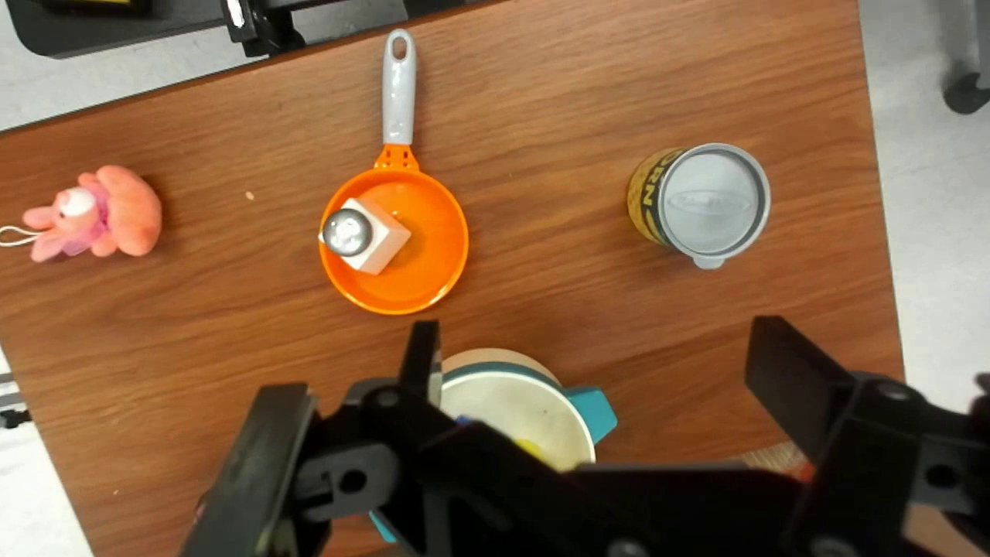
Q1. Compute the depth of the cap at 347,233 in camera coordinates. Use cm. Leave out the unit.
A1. 29.2

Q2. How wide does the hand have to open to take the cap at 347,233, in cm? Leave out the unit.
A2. 2.4

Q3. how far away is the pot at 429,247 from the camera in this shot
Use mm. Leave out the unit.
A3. 365

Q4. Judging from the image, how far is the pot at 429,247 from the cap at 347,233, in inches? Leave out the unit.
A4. 3.2

